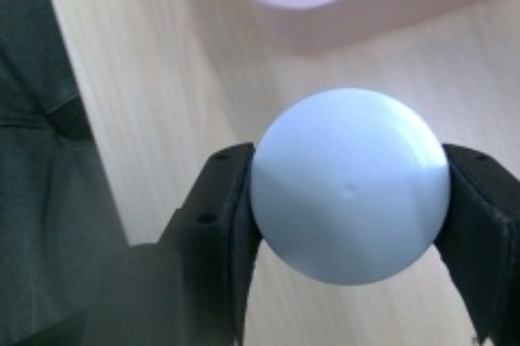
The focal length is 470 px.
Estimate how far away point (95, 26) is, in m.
0.265
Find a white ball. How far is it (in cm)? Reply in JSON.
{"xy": [351, 177], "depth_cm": 8.8}
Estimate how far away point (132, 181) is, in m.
0.271
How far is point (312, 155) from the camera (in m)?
0.089
